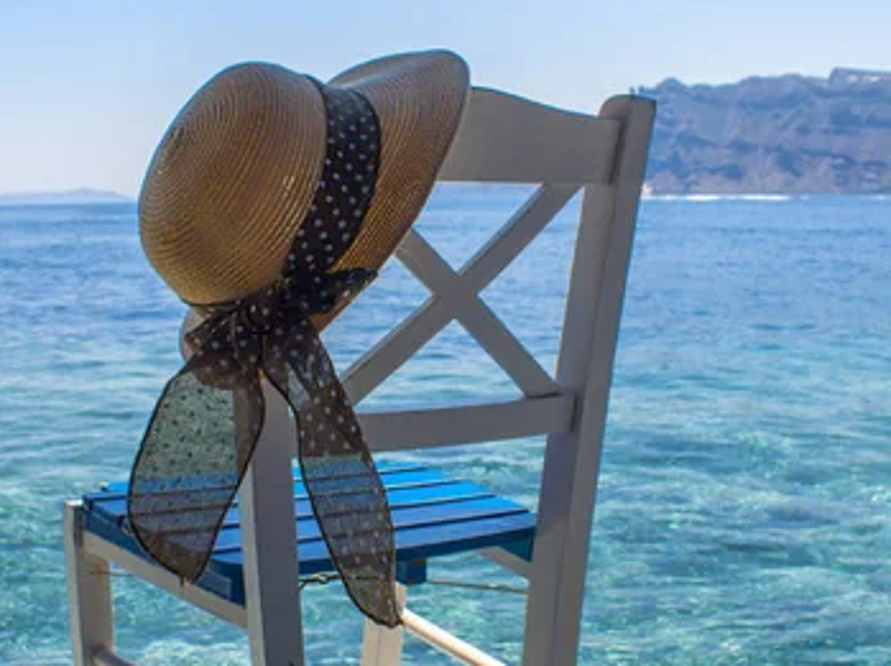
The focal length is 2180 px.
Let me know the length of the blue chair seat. Best guess, 43 cm.
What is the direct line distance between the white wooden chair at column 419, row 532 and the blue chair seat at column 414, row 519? My estimate is 5 cm.
